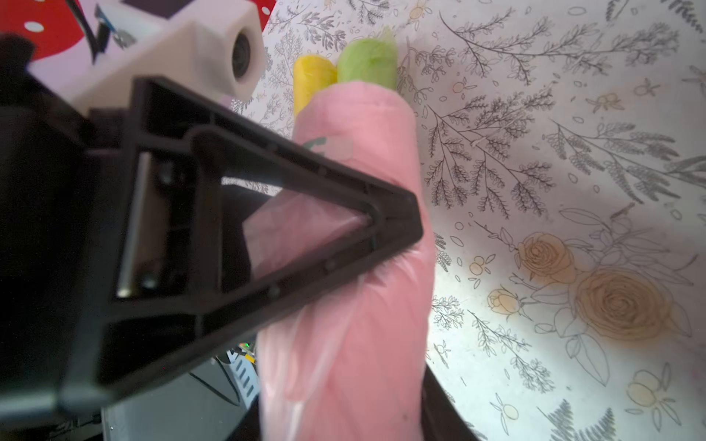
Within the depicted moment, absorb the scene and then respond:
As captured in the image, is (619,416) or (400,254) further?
(619,416)

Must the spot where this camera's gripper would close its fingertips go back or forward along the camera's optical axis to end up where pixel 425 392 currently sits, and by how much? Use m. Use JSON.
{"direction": "back", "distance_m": 0.025}

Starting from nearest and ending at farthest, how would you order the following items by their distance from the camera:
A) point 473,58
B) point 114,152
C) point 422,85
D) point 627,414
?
point 114,152 < point 627,414 < point 473,58 < point 422,85

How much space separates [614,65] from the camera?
0.16 m

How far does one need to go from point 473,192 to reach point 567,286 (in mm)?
81

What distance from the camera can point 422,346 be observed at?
73 millimetres

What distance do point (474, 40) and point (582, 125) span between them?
0.11 meters

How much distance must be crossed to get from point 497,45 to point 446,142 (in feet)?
0.26

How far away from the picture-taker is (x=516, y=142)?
0.596 feet

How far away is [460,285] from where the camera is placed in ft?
0.62

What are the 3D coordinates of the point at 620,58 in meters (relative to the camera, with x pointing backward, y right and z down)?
(-0.156, 0.173, -0.093)

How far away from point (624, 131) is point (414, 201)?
17.0 centimetres

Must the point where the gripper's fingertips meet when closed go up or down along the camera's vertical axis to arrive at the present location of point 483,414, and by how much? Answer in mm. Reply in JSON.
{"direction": "down", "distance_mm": 78}

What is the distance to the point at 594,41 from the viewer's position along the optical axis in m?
0.17

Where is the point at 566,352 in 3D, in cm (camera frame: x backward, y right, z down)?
(-15.3, 13.5, 7.9)

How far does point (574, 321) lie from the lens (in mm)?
152

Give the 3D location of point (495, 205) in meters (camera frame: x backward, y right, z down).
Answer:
(-0.184, 0.110, -0.007)

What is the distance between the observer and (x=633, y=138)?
14.8 centimetres

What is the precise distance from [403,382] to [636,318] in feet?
0.54

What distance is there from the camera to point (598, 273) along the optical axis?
0.15m

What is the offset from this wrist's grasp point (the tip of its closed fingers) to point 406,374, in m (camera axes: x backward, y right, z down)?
(0.028, 0.015, -0.010)

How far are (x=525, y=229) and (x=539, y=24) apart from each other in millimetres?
143

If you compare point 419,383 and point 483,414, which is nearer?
point 419,383

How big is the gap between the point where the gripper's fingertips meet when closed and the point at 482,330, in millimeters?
130

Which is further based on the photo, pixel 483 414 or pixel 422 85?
pixel 422 85

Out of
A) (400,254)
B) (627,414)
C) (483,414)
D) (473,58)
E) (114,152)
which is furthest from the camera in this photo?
(473,58)

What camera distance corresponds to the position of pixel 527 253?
0.17 metres
